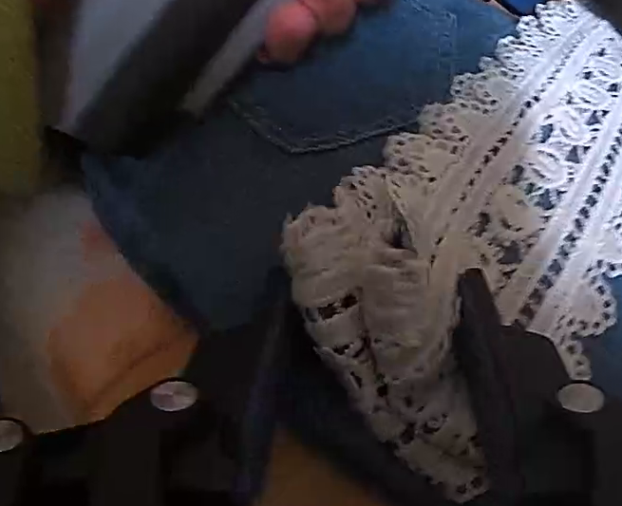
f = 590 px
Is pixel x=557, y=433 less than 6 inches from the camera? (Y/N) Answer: Y
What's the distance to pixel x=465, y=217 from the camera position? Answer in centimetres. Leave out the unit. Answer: 13.5
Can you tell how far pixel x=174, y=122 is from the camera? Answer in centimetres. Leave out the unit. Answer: 15.2
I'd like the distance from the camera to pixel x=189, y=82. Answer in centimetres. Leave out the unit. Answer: 13.2
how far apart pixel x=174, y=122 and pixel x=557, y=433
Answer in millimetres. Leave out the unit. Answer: 121
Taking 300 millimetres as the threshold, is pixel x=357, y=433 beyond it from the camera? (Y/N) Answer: N
